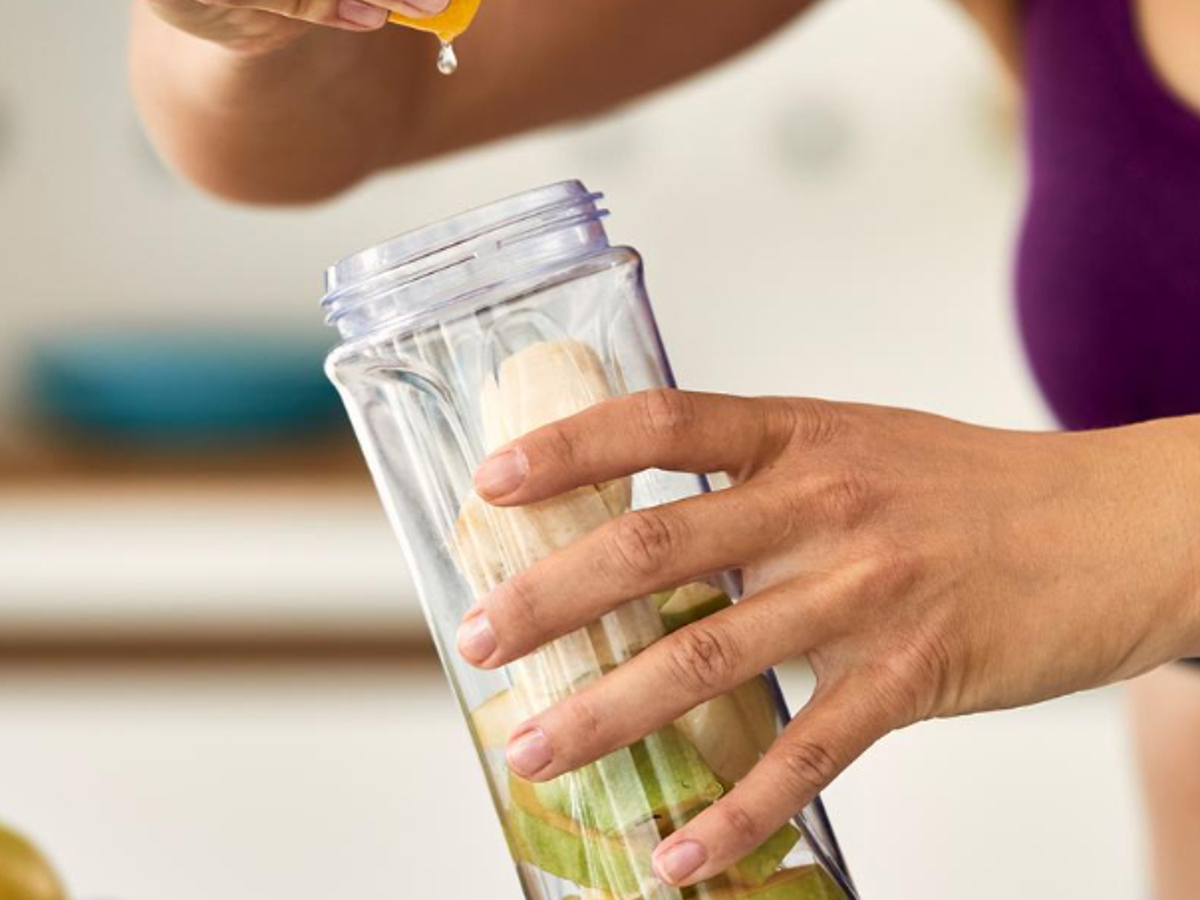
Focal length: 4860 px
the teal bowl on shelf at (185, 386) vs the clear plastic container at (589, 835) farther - the teal bowl on shelf
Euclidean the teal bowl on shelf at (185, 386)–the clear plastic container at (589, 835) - 1.65 metres
